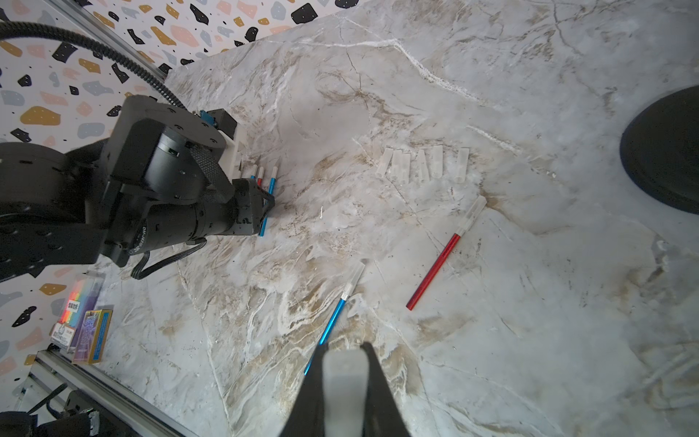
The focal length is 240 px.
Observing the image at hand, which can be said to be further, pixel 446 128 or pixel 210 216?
pixel 446 128

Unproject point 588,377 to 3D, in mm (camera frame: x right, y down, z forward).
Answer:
(203, 125, 204)

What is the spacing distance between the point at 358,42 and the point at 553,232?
406 mm

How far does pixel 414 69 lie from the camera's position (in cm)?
37.0

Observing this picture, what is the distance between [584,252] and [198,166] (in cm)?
35.4

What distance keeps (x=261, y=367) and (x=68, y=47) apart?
835 mm

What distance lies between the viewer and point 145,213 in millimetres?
202

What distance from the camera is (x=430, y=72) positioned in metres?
0.357

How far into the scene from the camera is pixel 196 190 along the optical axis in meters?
0.215

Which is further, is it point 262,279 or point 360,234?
point 262,279

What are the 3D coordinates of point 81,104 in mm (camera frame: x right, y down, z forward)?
(-661, -264, 614)

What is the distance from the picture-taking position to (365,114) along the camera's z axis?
1.253 feet

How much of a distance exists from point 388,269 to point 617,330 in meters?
0.201

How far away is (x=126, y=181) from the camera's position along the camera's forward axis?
0.610 feet

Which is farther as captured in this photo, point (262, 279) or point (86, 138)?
point (86, 138)

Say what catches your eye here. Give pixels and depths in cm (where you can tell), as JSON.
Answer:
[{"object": "loose caps", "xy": [437, 160], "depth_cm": 30.4}, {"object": "clear cap", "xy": [344, 378]}]

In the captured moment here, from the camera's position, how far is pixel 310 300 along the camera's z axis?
0.326 metres

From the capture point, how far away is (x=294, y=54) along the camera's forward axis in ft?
1.655
